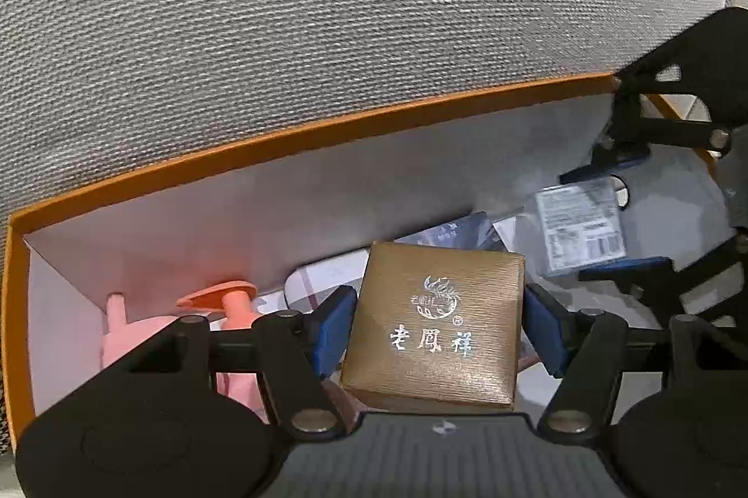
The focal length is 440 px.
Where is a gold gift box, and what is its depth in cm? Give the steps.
Position in the image: (435, 326)
Endpoints: (353, 322), (519, 336)
Size in pixels = sqrt((519 - 353)**2 + (336 - 322)**2) = 167 px
Real size ~ 5.1 cm
Distance = focal length * real size / size in pixels = 440 * 5.1 / 167 = 13.4 cm
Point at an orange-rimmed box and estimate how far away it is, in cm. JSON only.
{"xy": [302, 140], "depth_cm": 16.2}
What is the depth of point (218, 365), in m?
0.080
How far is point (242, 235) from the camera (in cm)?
18.5
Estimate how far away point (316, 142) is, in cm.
16.6
